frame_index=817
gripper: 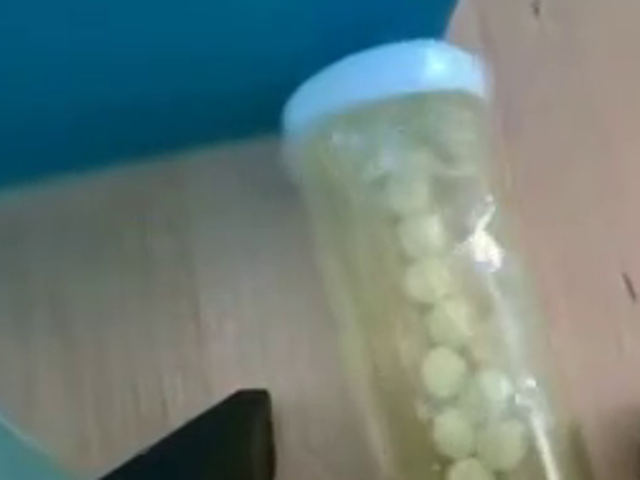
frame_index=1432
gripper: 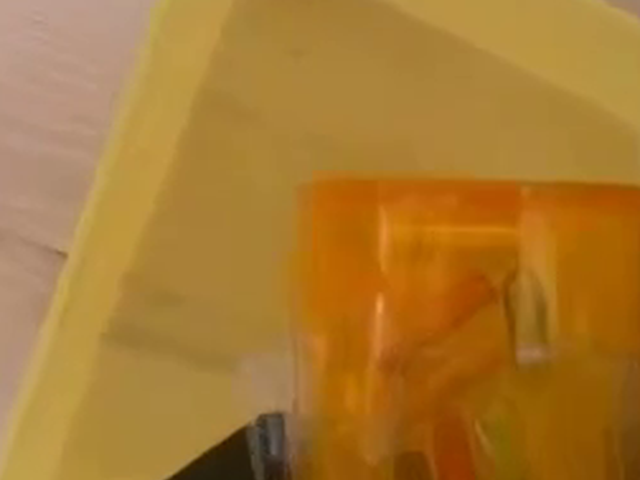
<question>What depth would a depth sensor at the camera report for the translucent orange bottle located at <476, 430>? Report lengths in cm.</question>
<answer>Approximately 8.5 cm.</answer>
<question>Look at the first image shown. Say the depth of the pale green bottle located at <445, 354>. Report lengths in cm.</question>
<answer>Approximately 10.3 cm.</answer>
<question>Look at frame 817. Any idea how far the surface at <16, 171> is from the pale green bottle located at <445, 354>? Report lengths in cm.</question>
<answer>Approximately 6.4 cm.</answer>
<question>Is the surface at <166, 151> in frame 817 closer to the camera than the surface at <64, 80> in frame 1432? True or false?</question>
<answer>True.</answer>
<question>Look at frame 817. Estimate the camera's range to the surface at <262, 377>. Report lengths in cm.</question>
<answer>Approximately 11.1 cm.</answer>
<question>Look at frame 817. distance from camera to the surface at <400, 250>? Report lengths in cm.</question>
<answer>Approximately 10.5 cm.</answer>
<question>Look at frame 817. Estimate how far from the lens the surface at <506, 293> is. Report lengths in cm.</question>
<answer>Approximately 10.6 cm.</answer>
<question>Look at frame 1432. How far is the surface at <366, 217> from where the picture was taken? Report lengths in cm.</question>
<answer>Approximately 8.8 cm.</answer>
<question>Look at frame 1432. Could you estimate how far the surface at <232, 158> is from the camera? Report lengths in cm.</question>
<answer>Approximately 19.2 cm.</answer>
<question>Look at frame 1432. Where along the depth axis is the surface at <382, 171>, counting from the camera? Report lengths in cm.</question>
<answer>Approximately 19.5 cm.</answer>
